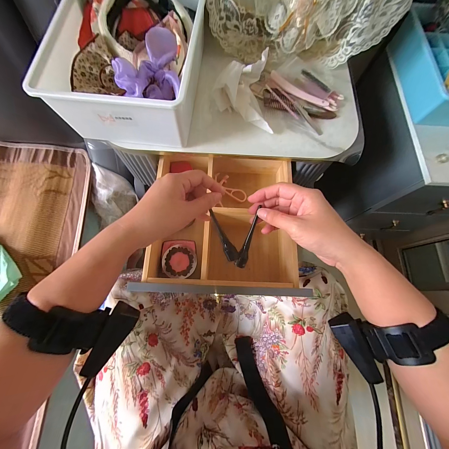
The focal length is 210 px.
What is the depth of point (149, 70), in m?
0.28
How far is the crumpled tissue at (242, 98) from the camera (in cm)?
35.4
